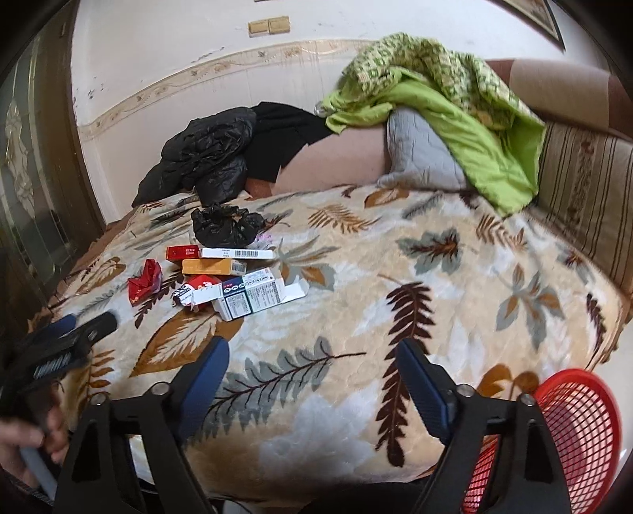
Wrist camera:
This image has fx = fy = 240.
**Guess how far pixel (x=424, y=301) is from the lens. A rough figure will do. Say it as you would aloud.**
Two hundred seventy-eight millimetres

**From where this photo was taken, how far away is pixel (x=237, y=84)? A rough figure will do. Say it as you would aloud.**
Seven hundred forty-eight millimetres

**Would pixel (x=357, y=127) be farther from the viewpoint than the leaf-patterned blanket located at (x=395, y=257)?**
Yes

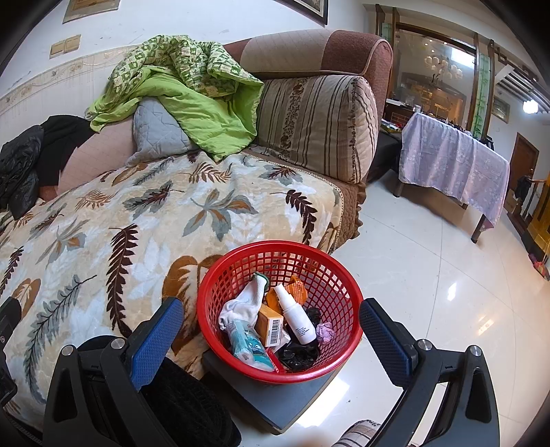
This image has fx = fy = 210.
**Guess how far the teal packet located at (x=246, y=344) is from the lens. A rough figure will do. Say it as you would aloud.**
Two hundred seventeen millimetres

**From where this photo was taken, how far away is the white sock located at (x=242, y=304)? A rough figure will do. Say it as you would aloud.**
Two hundred eighty-seven millimetres

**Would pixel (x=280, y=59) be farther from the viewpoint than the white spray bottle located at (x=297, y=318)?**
Yes

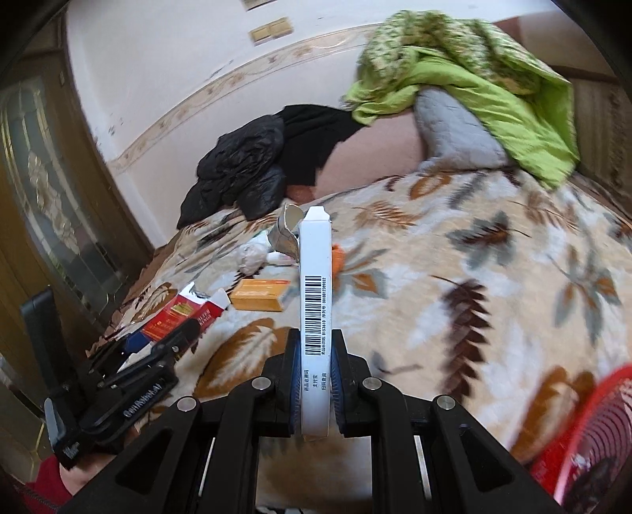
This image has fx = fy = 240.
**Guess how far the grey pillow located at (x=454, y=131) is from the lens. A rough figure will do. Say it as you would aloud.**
Four hundred seventy millimetres

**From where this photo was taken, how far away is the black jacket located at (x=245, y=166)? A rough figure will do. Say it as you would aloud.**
Six hundred ninety-eight millimetres

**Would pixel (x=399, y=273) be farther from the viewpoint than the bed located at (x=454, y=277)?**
Yes

